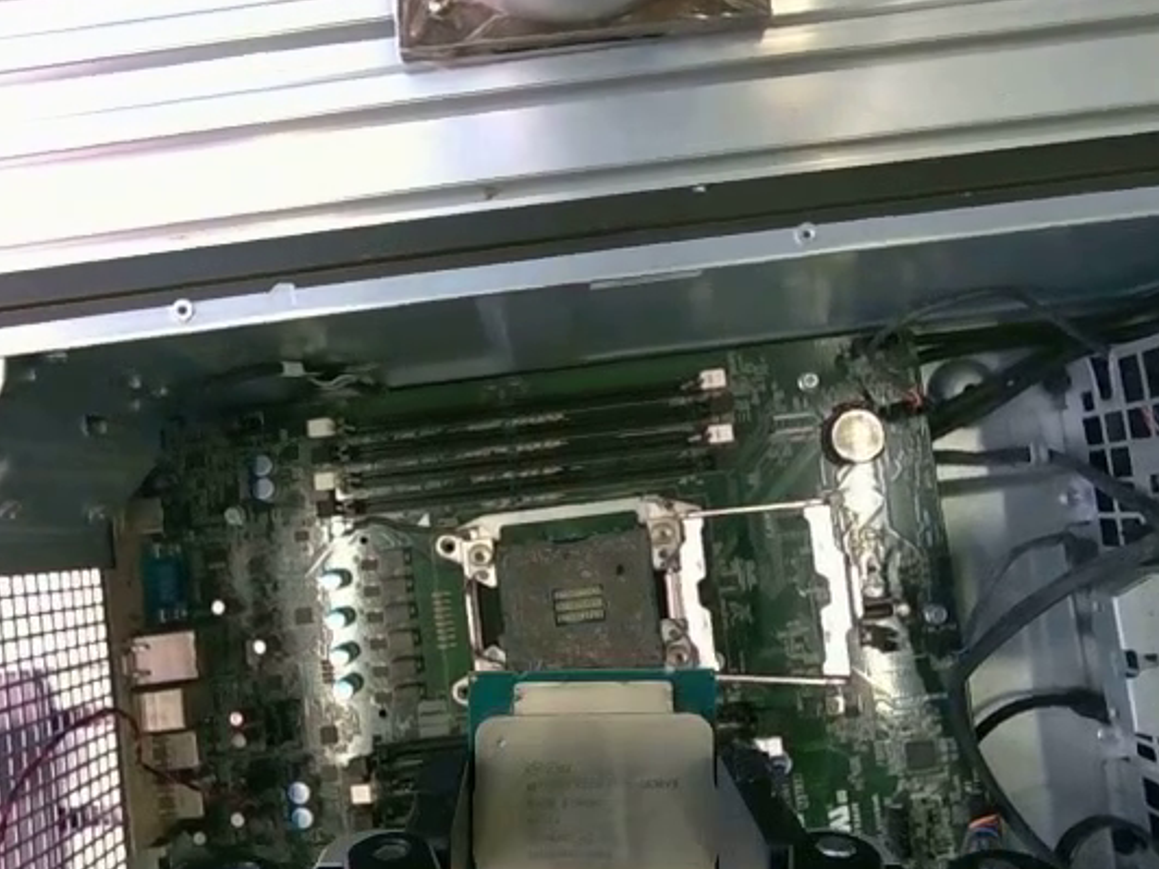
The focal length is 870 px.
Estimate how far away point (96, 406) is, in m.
0.255
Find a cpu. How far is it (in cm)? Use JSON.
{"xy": [593, 815], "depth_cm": 15.3}
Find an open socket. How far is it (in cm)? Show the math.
Pixel: (578, 600)
Edges: (467, 607), (705, 579)
Span in pixels = sqrt((705 - 467)**2 + (607 - 579)**2) = 240 px
Real span ~ 9.0 cm
Distance = focal length * real span / span in pixels = 870 * 9.0 / 240 = 32.6 cm
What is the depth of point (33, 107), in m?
0.373
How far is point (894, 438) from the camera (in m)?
0.333
